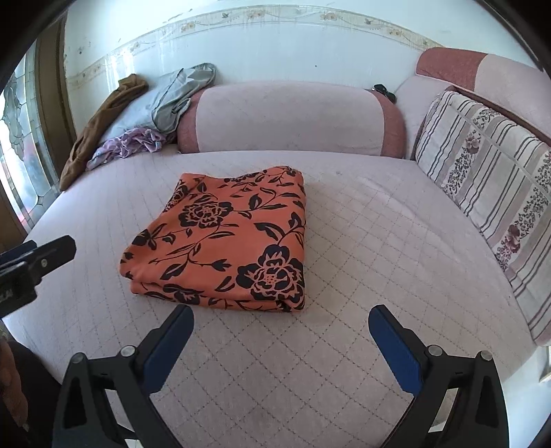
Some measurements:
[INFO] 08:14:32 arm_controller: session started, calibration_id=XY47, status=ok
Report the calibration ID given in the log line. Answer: The calibration ID is XY47.
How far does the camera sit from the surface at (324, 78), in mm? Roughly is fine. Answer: 700
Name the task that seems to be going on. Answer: Folding a cloth or garment.
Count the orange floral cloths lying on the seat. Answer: There is one orange floral cloth on the seat.
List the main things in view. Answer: I can see an orange cloth with dark flowers, a quilted pale sofa, a striped patterned cushion or fabric, a pile of brown, grey and purple fabrics, and dark gripper parts at the edges.
